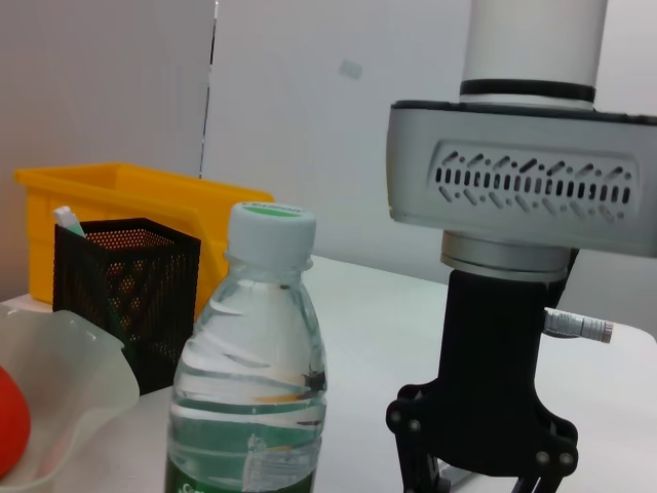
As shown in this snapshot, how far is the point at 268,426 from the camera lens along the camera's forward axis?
0.219 m

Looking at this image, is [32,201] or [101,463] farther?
[32,201]

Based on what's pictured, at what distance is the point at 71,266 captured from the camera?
0.421 meters

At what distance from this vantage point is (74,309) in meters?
0.428

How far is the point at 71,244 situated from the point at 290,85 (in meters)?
0.507

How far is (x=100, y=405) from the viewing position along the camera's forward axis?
340 mm

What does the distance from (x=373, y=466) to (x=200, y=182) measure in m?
0.351

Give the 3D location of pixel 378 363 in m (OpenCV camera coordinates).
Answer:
(0.050, 0.100, 0.547)

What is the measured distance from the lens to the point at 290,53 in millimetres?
846

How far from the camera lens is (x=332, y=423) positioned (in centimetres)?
43.5

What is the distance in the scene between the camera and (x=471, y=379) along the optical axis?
0.243m

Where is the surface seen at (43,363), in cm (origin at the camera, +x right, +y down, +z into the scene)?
(-17.6, 7.2, 39.9)

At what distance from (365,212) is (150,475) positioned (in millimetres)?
575

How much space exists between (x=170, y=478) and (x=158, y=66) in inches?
24.55

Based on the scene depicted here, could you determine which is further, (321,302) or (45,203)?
(321,302)

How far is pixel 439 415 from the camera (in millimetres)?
252

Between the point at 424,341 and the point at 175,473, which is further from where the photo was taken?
the point at 424,341
